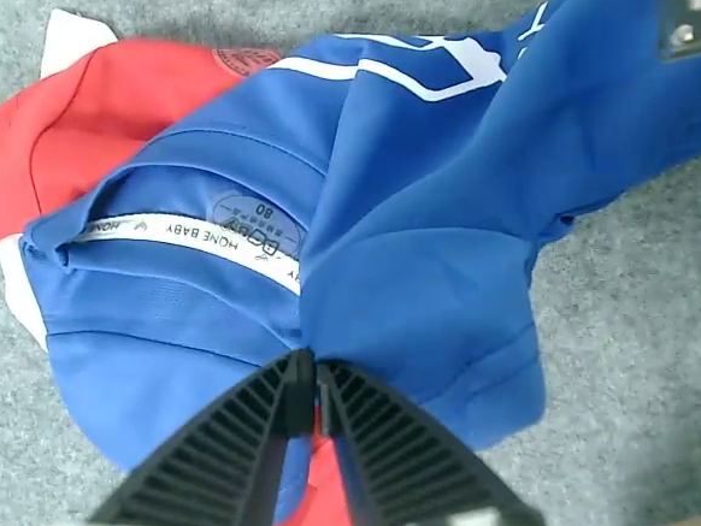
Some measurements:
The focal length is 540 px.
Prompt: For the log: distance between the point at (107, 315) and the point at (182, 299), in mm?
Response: 31 mm

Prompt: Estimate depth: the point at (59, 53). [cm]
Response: 28.4 cm

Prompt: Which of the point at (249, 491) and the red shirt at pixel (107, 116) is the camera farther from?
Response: The red shirt at pixel (107, 116)

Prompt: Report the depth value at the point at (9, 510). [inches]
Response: 13.2 in

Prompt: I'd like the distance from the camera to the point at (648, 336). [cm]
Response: 23.5 cm

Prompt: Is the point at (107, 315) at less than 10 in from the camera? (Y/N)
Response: Y

